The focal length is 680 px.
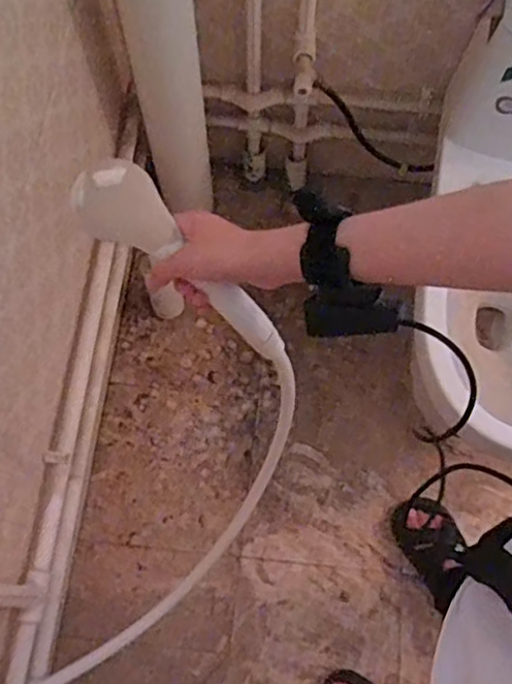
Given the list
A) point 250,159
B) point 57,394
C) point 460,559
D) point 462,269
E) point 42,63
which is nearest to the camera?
point 462,269

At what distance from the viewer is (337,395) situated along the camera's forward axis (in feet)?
4.67

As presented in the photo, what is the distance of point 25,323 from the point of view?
0.92 meters

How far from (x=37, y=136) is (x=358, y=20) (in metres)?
0.62

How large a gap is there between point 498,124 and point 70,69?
677mm

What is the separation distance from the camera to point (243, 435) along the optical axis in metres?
1.41

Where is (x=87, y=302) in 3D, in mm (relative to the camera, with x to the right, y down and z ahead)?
(-271, -65, 1100)

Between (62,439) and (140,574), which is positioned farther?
(140,574)

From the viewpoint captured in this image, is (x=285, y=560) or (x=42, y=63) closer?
(x=42, y=63)

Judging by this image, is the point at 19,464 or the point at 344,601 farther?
the point at 344,601

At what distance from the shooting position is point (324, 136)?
55.63 inches

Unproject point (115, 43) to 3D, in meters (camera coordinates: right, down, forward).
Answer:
(-0.237, -0.501, 1.126)

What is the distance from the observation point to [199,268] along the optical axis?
518 mm

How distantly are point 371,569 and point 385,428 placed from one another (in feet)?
0.92

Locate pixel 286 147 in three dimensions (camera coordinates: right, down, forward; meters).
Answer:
(0.067, -0.427, 1.464)

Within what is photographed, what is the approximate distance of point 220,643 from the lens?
1.27 metres

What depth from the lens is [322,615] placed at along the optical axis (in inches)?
50.62

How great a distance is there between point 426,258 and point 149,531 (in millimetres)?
1048

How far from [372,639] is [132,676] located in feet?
1.43

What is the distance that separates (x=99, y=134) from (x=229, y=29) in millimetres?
305

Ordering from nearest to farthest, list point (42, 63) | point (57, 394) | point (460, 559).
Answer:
point (42, 63) < point (57, 394) < point (460, 559)

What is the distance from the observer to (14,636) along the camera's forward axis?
0.97 metres

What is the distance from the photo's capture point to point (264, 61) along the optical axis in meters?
1.25
